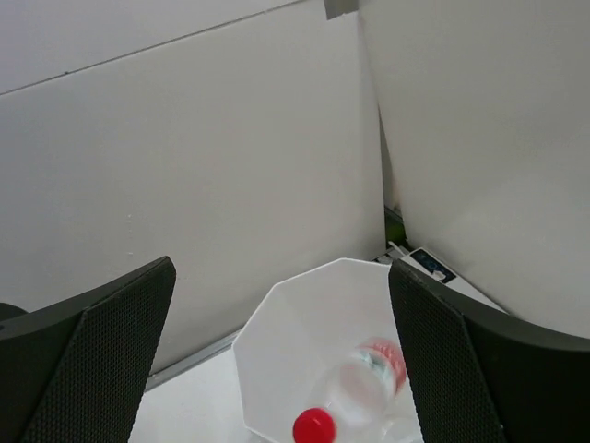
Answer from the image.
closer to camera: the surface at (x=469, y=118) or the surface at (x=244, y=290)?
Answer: The surface at (x=469, y=118).
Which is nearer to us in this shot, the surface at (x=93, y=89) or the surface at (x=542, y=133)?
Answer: The nearer one is the surface at (x=542, y=133).
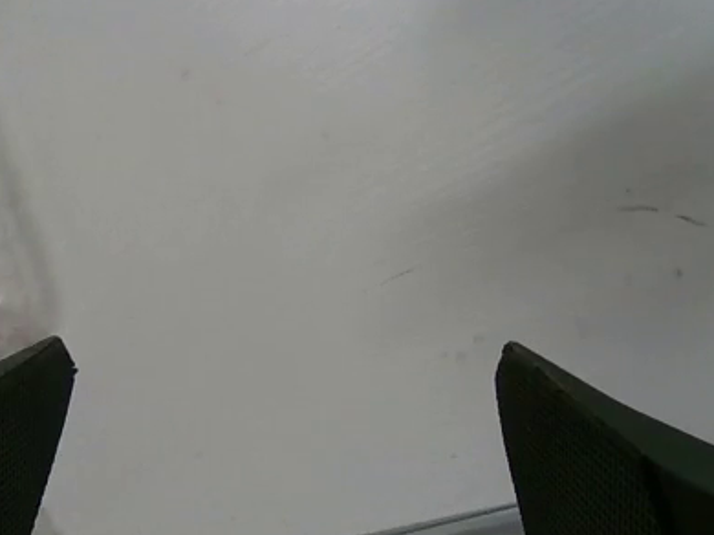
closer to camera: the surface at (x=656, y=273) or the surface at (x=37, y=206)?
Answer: The surface at (x=656, y=273).
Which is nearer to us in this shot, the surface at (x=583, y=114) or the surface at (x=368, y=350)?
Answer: The nearer one is the surface at (x=583, y=114).
